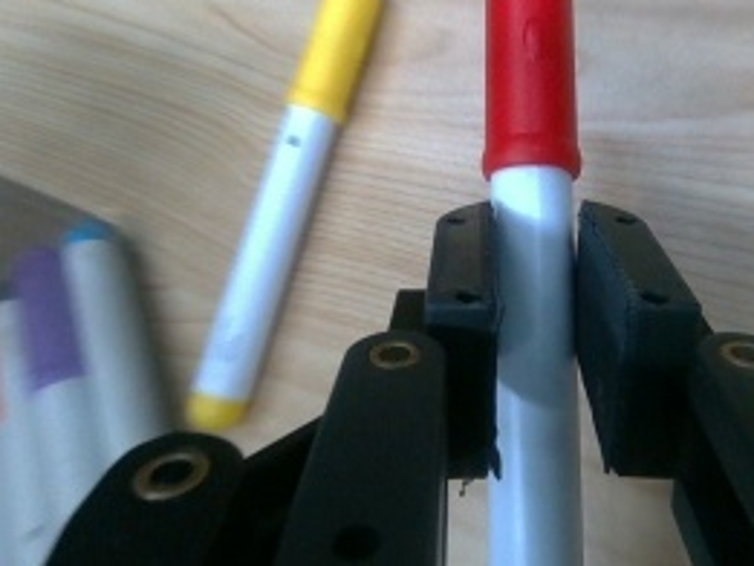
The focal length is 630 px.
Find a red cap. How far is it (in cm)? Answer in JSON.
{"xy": [533, 145], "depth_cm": 10.1}
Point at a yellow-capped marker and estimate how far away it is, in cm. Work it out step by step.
Pixel: (281, 206)
Opposite edges: (258, 190), (312, 209)
Apparent size = √((312 − 258)² + (209 − 190)²) = 57 px
Physical size ≈ 1.6 cm
Distance from the camera = focal length × physical size ÷ apparent size = 630 × 1.6 ÷ 57 = 17.7 cm
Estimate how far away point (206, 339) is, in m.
0.186
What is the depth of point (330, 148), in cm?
17.8
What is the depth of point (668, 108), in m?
0.154
